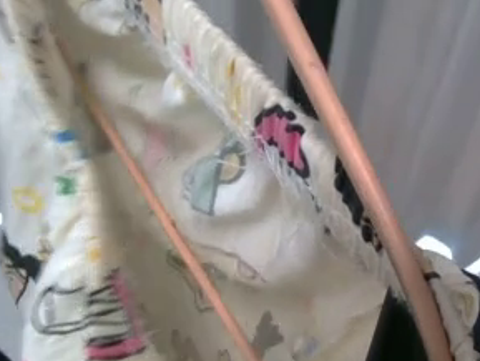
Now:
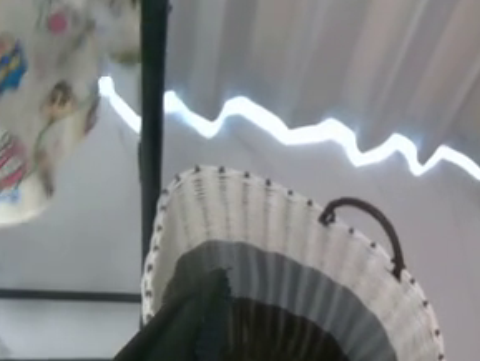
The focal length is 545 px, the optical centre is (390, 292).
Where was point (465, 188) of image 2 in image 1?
out of view
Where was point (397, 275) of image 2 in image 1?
out of view
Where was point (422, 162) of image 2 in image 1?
out of view
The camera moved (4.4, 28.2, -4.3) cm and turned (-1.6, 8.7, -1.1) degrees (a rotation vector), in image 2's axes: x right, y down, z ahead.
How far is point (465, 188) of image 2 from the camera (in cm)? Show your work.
Same point in image 1: out of view, so can't triangulate
Estimated depth ≈ 160.4 cm
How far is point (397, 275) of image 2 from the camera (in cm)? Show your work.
Same point in image 1: out of view, so can't triangulate
Estimated depth ≈ 79.7 cm
